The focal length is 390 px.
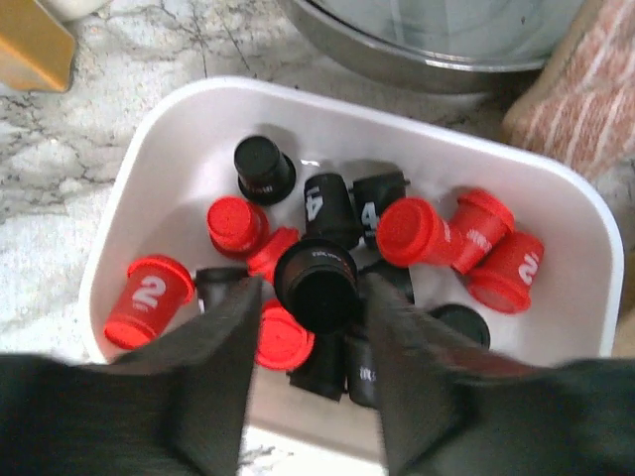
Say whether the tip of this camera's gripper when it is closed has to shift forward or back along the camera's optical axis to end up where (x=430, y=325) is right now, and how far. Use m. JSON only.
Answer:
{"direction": "back", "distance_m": 0.054}

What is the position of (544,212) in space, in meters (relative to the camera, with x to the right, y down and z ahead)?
(0.124, -0.015, 0.214)

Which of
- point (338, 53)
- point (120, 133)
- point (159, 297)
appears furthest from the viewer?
point (120, 133)

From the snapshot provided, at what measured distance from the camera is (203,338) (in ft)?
0.281

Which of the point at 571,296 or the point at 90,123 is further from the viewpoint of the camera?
the point at 90,123

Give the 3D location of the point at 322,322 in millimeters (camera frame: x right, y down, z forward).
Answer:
(1, 29, 135)

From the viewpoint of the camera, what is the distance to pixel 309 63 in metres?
0.265

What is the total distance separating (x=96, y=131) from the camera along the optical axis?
0.260 metres

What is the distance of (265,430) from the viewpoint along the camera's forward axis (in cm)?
17.1

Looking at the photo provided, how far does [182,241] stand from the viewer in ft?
0.789

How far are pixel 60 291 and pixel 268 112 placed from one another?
0.175m

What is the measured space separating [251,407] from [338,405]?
0.429 feet

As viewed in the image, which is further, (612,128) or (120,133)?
(120,133)

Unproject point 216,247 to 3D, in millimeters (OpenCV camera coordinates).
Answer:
(-62, 4, 233)

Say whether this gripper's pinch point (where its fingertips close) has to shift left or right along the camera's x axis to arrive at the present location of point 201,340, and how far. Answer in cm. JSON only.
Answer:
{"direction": "left", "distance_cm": 2.0}

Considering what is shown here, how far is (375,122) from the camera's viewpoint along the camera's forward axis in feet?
0.630

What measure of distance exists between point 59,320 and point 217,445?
0.741 ft

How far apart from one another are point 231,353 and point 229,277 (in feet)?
0.431

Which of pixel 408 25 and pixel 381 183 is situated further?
pixel 408 25

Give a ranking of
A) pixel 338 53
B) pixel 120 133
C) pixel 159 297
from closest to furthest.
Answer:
pixel 159 297 < pixel 338 53 < pixel 120 133

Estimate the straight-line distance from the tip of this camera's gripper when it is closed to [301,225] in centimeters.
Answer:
10.0

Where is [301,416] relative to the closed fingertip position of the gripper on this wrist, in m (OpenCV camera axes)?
(-0.004, 0.070, 0.045)

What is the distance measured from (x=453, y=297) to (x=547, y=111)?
11.9cm

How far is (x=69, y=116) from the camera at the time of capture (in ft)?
0.858

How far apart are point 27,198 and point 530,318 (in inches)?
12.89

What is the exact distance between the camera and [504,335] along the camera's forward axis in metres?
0.236

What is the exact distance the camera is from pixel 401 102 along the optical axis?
0.856 ft
